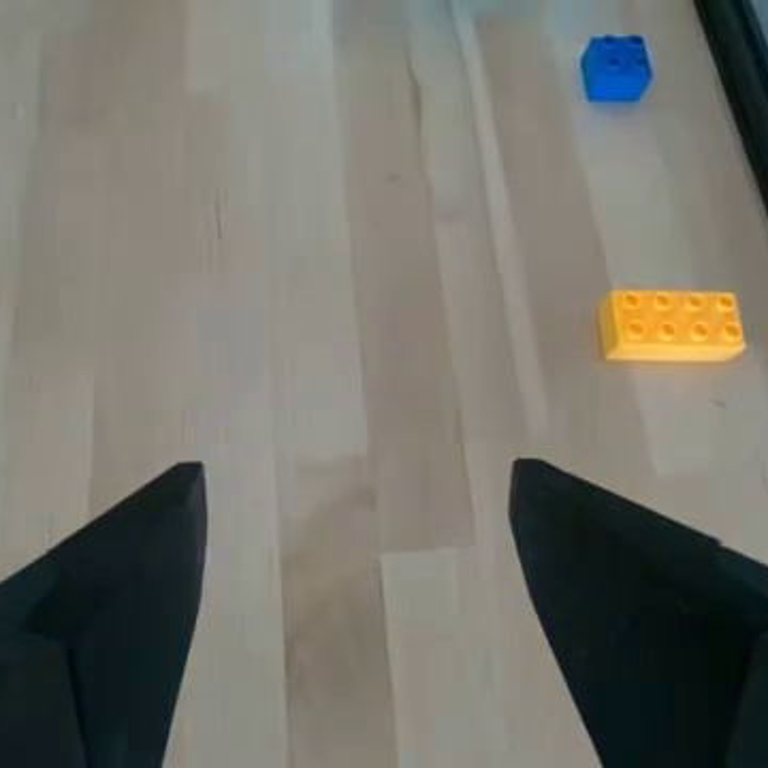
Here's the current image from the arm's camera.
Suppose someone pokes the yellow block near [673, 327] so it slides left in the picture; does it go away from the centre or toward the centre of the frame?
Toward the centre
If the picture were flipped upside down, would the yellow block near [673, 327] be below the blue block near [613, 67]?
No
